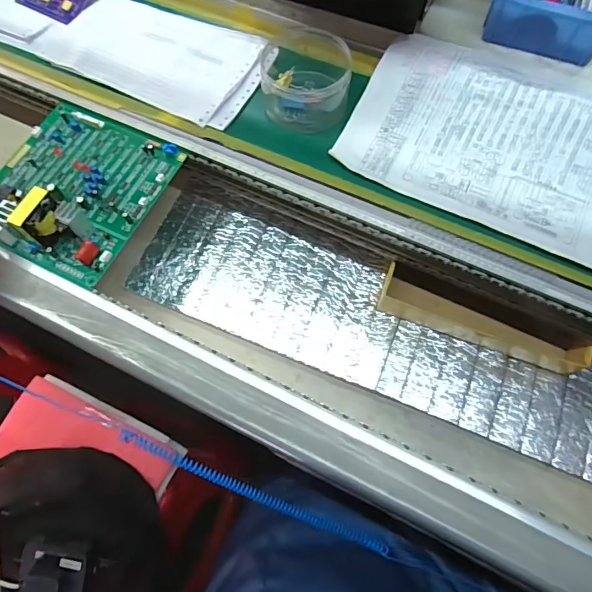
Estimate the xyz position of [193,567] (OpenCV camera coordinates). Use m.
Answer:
(-0.153, 0.404, 0.651)

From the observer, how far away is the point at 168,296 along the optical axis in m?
0.523

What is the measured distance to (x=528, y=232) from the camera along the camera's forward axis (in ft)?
1.371

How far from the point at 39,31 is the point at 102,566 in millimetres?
687

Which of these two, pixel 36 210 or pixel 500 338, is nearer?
pixel 36 210

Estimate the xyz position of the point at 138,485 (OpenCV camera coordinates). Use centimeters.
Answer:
(-21.5, 25.8, 59.4)

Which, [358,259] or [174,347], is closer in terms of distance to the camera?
[174,347]

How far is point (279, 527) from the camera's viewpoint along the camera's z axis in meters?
0.475

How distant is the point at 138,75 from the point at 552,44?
1.514 ft

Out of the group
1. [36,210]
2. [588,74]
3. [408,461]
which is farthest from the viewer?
[588,74]

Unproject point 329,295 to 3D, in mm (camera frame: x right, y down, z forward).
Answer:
(40, -1, 519)

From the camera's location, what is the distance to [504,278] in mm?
421

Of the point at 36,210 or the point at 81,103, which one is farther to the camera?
the point at 81,103

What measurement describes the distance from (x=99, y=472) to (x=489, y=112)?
2.093ft

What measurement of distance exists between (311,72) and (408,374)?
371mm

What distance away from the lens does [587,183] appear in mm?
435

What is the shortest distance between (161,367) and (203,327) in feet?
0.421

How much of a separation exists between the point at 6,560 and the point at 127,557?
14.0cm

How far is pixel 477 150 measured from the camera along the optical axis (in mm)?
456

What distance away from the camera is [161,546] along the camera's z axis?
2.017ft

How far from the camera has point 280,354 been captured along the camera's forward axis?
1.629 feet

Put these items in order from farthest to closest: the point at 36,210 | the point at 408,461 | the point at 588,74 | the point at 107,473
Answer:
the point at 107,473
the point at 588,74
the point at 36,210
the point at 408,461

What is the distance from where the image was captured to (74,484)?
0.551m
